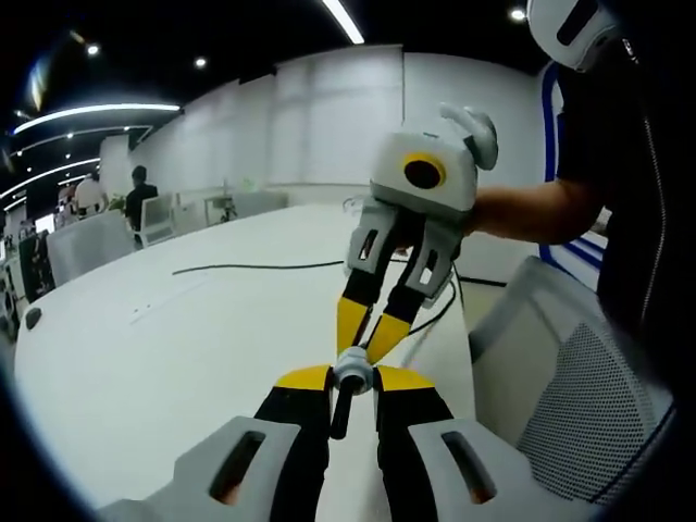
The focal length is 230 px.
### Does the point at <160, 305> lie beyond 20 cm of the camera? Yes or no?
yes

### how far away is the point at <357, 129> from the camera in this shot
About 225.8 cm.

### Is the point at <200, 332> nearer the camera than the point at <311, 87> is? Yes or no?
yes

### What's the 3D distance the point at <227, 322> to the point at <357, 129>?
The distance is about 250.2 cm.

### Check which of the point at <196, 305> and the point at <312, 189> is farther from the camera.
The point at <312, 189> sits farther back.

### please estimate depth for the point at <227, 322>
About 35.1 cm.

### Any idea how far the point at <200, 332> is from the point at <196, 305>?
10.2 cm

